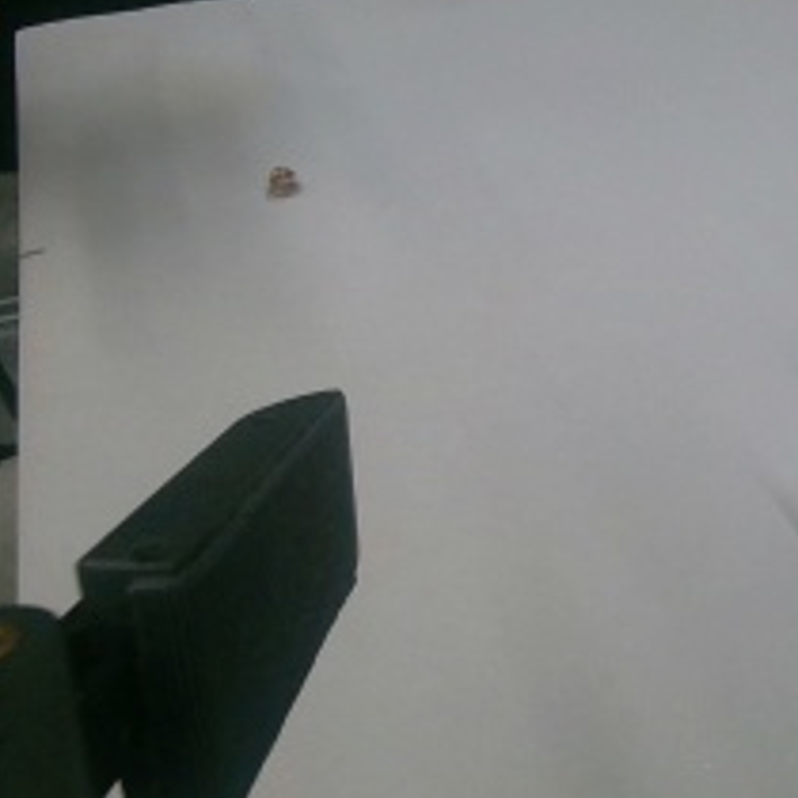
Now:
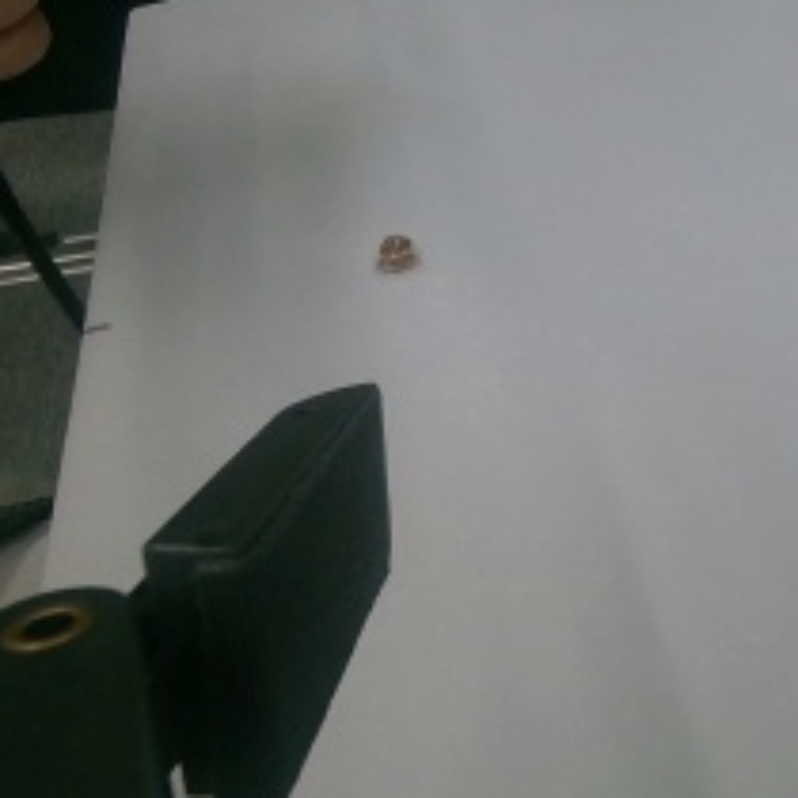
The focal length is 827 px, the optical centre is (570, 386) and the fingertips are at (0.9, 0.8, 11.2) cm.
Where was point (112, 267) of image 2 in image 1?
[42, 211]
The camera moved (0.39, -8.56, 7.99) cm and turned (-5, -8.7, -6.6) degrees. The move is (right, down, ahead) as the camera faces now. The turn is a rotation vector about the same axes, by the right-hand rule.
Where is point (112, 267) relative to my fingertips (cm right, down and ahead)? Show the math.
Same point in image 1: (42, 211)
Lens distortion: small
Corrected for the turn = (42, 211) rotated by (5, 8.7, 6.6) degrees = (219, 101)
Parallax in y = 101 - 267 = -166 px
Pixels from centre = 101 - 386 = -285 px
Depth = (focal length × move down - pixels from centre × move ahead) / parallax = (827 × (-8.56) - (-285) × 7.99) / (-166) = (-7079.12 - (-2277.15)) / (-166) = -4801.97 / (-166) = 28.9 cm
Right of the camera ≈ -16.2 cm
Down from the camera ≈ -4.2 cm
Offset = (right, down, depth) - fingertips = (-16.2, -4.2, 28.9) - (0.9, 0.8, 11.2) = (-17.1, -5.0, 17.7) cm
If I closed now, would that point be between the fingertips? no
